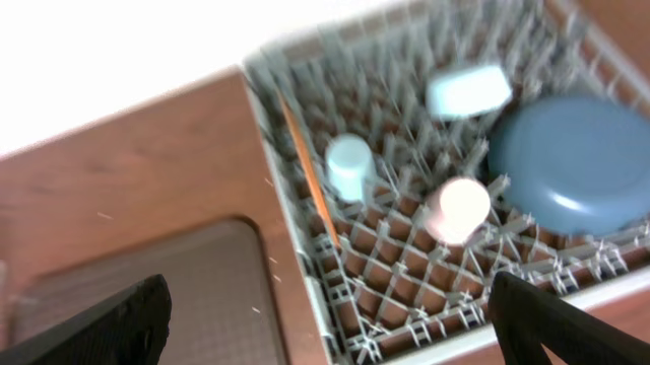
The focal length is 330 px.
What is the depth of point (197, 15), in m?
0.514
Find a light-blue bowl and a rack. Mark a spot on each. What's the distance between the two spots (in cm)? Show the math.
Light-blue bowl: pixel (574, 162), depth ≈ 38.9 cm
Rack: pixel (304, 263), depth ≈ 39.2 cm
Difference across the image ≈ 34.3 cm
Depth difference = 39.2 - 38.9 = 0.3 cm
Distance = √(difference across the image² + depth difference²) = √(34.3² + 0.3²) = 34.3 cm
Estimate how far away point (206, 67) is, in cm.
60.2
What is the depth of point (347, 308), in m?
0.448
